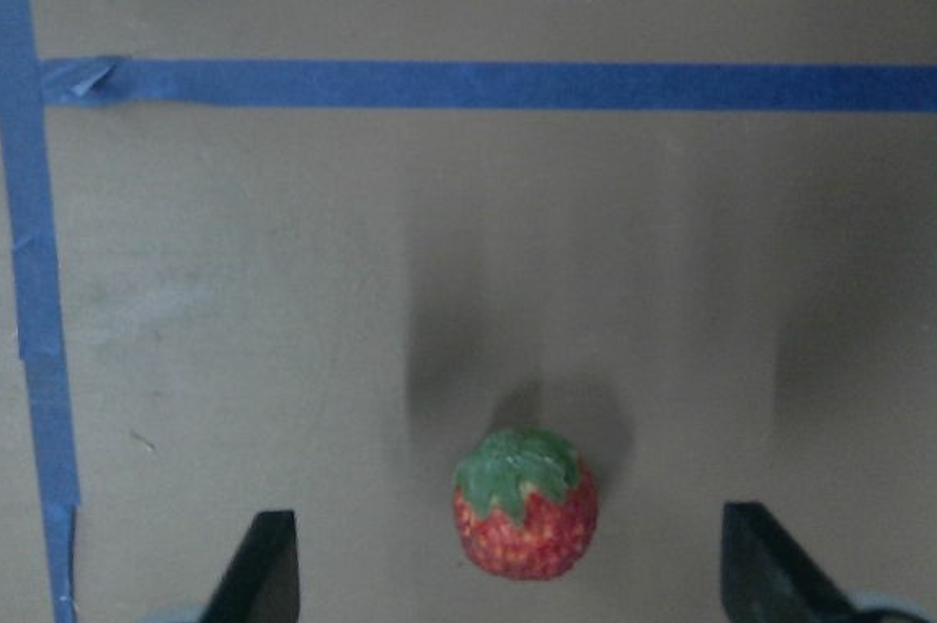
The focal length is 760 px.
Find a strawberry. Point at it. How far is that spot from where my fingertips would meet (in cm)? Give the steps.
Where the fingertips would meet: pixel (505, 529), depth ≈ 16.0 cm
Strawberry: pixel (523, 490), depth ≈ 15.5 cm
Forward = object depth - fingertip depth = 15.5 - 16.0 = -0.5 cm
Right of the fingertips ≈ 0.3 cm
Down from the fingertips ≈ -1.0 cm
Straight-line distance = √(forward² + right² + down²) = √((-0.5)² + 0.3² + (-1.0)²) = 1.2 cm
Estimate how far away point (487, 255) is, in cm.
17.2
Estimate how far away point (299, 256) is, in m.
0.17
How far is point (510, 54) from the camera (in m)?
0.16
